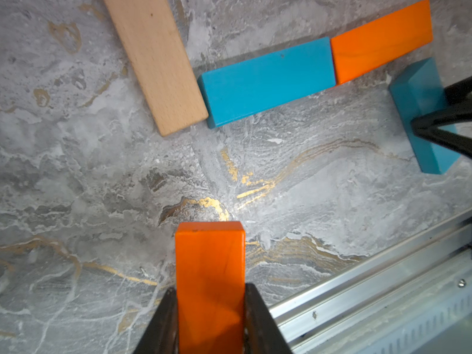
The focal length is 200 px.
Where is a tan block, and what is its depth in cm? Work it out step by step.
Position in the image: (158, 61)
Edges: (133, 68), (184, 46)
Size in the image = √((184 − 133)² + (68 − 46)²) = 56 px
Actual size ≈ 3.0 cm
Depth = focal length × actual size / size in the image = 200 × 3.0 / 56 = 10.7 cm
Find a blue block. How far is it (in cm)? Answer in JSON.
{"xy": [266, 80], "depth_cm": 12.7}
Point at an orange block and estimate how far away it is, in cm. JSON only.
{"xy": [379, 40], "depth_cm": 14.3}
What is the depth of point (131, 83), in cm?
11.8
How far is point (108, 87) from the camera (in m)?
0.116
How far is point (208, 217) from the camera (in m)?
0.145
